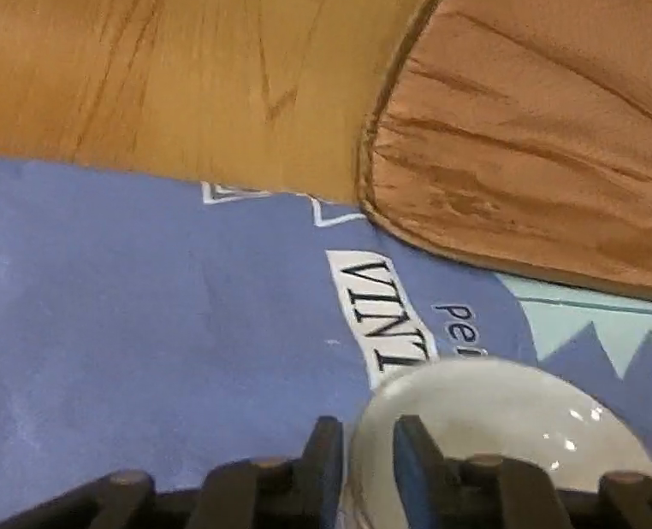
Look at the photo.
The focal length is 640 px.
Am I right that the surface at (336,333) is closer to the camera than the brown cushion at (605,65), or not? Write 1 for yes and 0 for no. 1
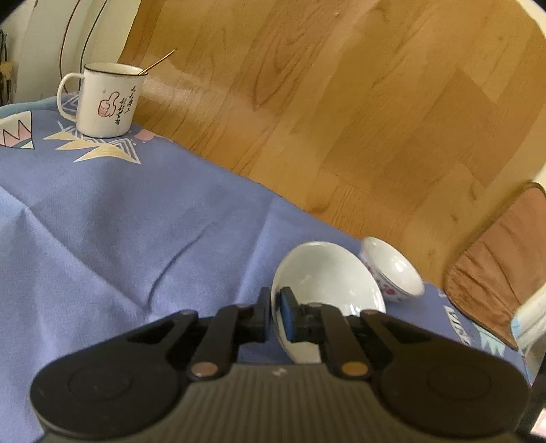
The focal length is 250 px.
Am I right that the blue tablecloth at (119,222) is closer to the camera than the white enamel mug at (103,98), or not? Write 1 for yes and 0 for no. 1
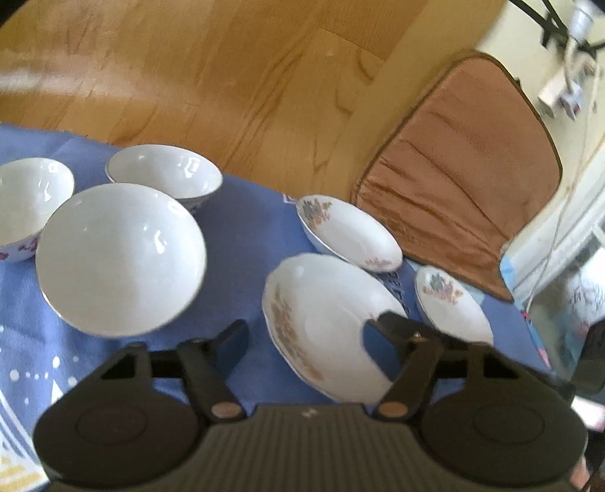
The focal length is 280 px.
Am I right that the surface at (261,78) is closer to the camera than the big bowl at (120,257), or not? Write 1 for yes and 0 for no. 0
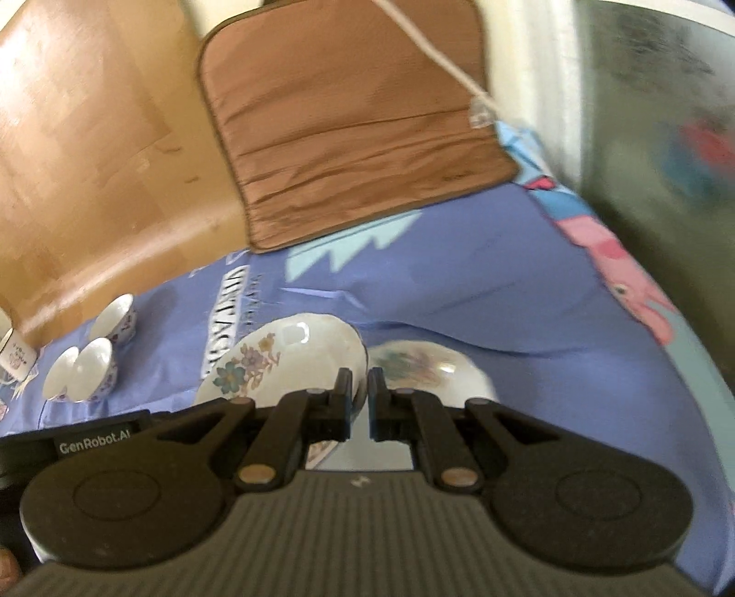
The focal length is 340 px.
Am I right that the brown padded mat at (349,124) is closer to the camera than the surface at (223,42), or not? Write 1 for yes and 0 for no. 0
